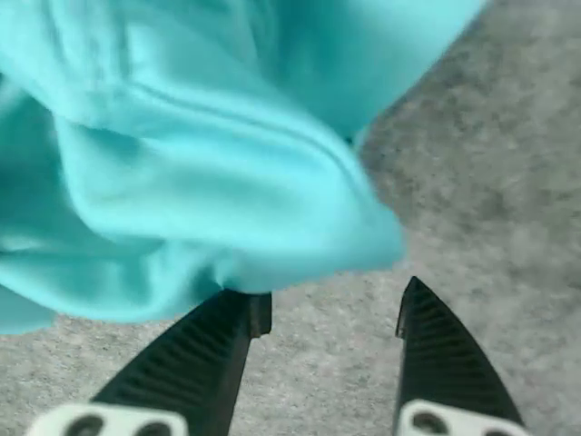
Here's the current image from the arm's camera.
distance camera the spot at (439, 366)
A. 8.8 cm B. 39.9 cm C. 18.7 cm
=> A
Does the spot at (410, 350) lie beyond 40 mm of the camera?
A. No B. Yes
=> B
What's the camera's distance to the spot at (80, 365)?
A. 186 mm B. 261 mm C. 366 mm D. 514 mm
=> A
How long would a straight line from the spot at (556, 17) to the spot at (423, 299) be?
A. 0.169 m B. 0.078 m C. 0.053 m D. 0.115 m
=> B
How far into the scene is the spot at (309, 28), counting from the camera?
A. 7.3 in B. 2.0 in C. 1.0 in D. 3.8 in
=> D
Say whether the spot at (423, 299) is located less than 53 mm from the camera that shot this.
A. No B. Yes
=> A
